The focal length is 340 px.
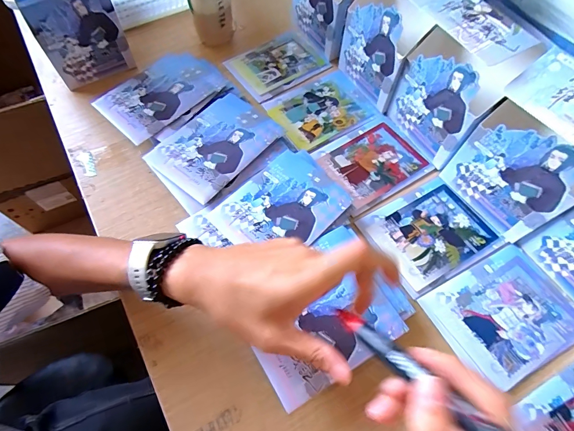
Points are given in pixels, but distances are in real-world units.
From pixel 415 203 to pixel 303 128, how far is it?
0.184 metres

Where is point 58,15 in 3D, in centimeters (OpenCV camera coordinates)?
(-30.4, -26.7, 41.9)

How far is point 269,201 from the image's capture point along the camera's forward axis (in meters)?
0.402

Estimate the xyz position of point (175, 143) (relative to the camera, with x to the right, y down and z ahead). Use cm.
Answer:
(-14.9, -9.5, 43.3)

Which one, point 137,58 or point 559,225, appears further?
point 137,58

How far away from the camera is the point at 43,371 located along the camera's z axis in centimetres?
57.0

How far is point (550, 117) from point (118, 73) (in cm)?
56.8

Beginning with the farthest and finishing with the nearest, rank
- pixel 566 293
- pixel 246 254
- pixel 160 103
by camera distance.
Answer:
pixel 160 103
pixel 566 293
pixel 246 254

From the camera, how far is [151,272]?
26.1 cm

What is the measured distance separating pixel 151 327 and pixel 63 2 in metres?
0.432

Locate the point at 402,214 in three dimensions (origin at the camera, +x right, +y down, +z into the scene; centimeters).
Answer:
(14.1, -0.2, 44.0)

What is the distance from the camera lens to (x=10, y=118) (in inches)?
21.55

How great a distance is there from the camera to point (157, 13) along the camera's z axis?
1.939ft

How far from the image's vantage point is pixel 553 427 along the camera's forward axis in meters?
0.342

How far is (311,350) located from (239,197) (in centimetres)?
21.2

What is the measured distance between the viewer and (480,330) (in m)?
0.379

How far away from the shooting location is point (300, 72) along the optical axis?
1.808 feet

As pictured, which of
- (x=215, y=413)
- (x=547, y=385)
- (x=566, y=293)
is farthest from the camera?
(x=566, y=293)

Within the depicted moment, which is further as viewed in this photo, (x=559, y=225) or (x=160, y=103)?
(x=160, y=103)

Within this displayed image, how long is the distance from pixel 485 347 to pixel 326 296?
172mm

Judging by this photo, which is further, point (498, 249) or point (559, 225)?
point (498, 249)

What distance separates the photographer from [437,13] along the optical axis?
333mm

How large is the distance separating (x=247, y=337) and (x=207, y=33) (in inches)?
20.15
